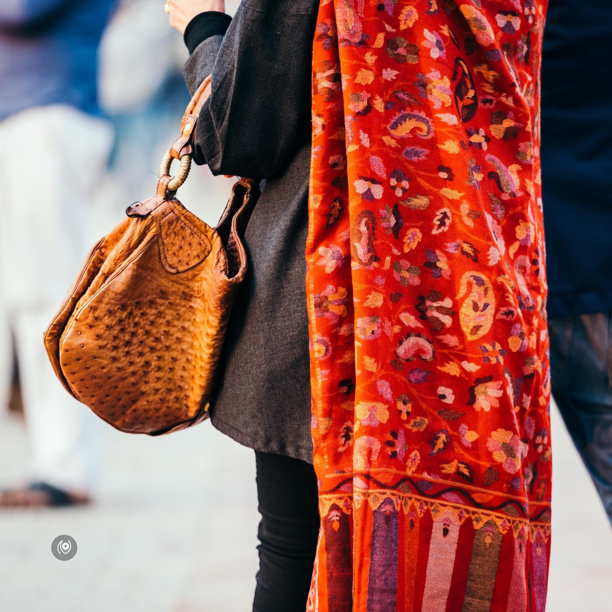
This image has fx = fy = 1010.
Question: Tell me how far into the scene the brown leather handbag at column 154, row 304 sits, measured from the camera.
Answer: Around 1.452 meters.

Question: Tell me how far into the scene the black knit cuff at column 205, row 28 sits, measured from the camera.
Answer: Around 1.479 meters.

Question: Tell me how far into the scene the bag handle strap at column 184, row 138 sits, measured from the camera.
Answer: Around 1.436 meters.

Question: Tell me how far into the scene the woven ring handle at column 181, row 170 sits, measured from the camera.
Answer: Around 1.457 meters.

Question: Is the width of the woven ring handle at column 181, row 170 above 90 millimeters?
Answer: No

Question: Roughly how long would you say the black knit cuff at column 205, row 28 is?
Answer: My estimate is 0.075 meters.

